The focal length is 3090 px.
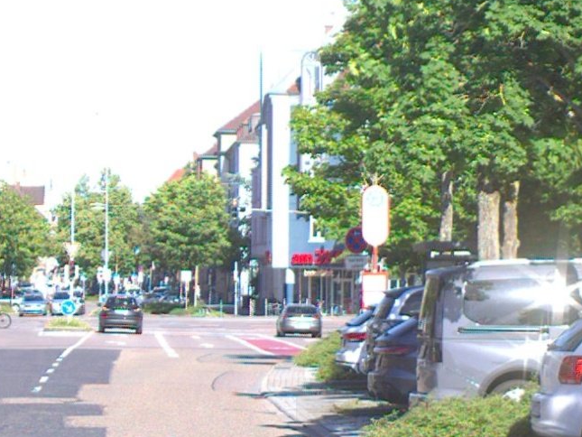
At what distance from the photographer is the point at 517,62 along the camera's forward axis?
3052 centimetres

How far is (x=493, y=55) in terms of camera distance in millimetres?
31402

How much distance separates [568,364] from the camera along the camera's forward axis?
27.1 meters

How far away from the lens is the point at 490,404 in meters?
29.7

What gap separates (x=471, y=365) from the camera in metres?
30.7

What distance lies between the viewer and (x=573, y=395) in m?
27.1

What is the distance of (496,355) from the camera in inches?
1206
